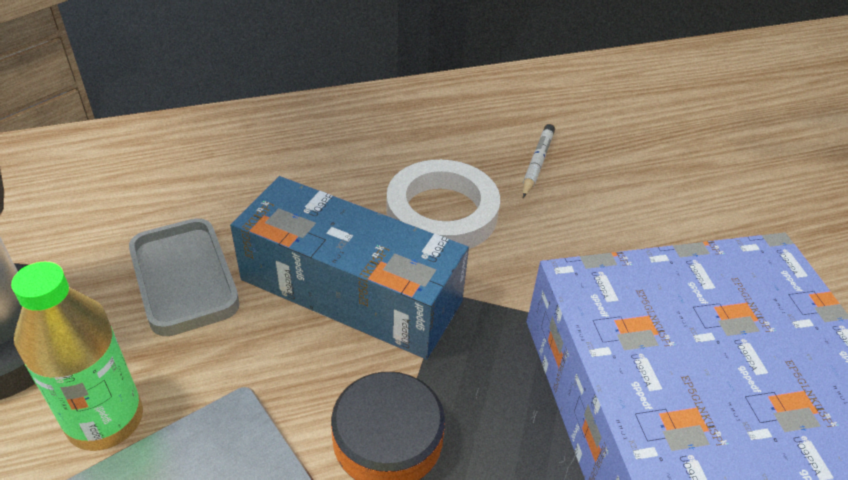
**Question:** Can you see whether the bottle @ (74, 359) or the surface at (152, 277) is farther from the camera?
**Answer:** The surface at (152, 277).

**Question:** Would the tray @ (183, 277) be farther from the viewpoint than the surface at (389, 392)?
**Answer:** Yes.

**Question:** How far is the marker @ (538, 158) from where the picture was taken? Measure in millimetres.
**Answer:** Roughly 816 mm.

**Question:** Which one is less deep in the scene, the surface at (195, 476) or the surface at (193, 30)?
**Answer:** The surface at (195, 476).

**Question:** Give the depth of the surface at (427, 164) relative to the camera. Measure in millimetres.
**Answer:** Roughly 783 mm.

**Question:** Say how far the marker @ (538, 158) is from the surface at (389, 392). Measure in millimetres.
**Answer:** Roughly 356 mm.

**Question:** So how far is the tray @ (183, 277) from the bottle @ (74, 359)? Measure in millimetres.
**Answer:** Roughly 201 mm.

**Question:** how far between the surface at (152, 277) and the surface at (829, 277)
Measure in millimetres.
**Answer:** Roughly 645 mm.

